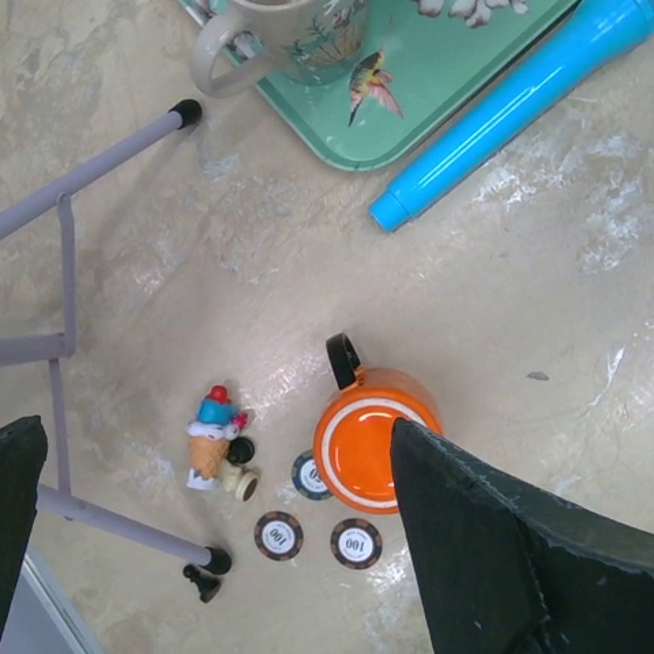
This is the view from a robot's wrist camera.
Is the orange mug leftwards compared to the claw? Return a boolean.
false
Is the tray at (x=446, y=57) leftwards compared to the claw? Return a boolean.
false
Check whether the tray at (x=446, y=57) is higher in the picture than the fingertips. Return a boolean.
true
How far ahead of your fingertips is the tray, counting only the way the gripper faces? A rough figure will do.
0.35 m
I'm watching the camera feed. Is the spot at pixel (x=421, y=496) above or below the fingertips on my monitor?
below
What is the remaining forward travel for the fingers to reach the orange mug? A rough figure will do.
0.13 m
